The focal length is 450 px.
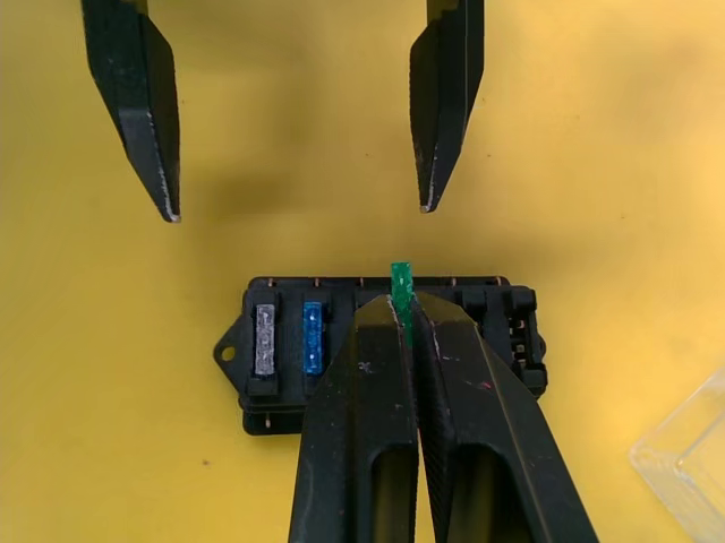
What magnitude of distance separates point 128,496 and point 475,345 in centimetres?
11.1

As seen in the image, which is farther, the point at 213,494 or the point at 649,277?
the point at 649,277

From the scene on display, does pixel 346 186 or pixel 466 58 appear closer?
pixel 466 58

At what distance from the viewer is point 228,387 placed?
13.4cm

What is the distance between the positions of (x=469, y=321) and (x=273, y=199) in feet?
0.318

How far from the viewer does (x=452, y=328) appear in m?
0.075

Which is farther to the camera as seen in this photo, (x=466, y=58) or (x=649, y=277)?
(x=649, y=277)

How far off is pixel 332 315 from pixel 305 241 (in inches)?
1.34

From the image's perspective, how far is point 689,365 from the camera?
15.5 cm

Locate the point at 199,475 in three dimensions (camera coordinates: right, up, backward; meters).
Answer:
(-0.046, -0.060, -0.126)

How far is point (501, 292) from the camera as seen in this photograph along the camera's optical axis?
5.20 inches

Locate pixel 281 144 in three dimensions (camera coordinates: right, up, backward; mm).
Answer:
(-28, 45, -162)

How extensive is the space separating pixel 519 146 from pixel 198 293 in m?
0.134

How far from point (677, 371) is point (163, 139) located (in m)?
0.181

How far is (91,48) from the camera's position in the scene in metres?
0.105

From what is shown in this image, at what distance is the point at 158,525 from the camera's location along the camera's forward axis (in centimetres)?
12.1

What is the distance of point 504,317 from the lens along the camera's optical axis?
0.425 ft

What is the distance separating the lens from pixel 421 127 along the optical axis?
0.407 feet

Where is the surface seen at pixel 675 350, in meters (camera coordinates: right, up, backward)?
(0.114, -0.030, -0.157)

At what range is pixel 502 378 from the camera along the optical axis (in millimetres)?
68

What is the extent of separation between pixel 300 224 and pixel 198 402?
0.213 ft
